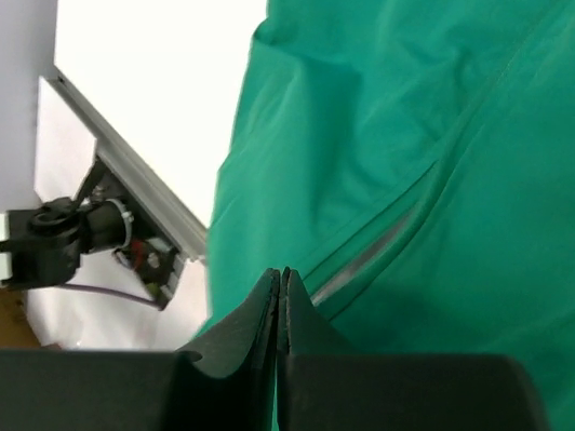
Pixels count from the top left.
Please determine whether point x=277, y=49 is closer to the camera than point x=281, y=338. No
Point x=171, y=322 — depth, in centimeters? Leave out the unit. 54.4
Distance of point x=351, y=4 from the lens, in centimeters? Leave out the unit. 28.6
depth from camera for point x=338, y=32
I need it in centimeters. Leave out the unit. 29.3
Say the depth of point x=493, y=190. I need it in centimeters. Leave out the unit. 22.5
